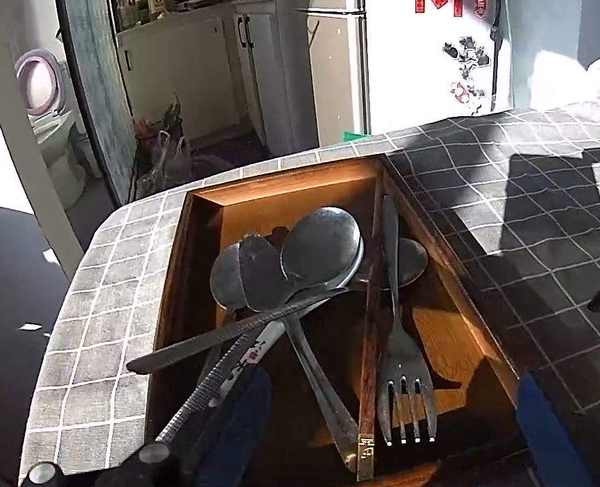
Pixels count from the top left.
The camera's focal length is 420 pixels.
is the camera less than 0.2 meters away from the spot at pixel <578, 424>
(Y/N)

Y

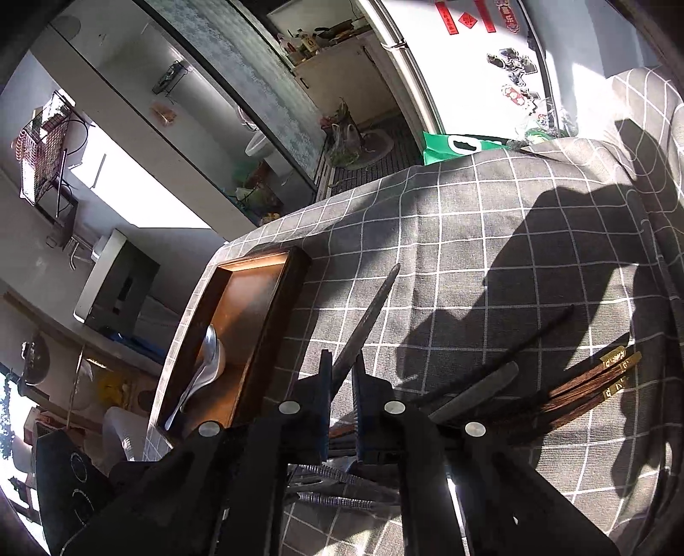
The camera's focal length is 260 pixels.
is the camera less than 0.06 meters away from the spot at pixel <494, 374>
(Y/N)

N

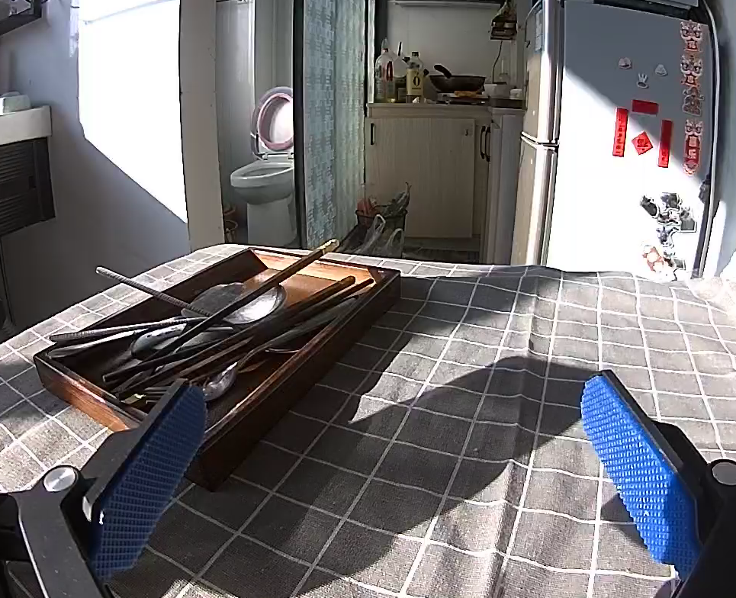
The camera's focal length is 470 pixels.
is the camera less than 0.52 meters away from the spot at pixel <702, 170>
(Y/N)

N

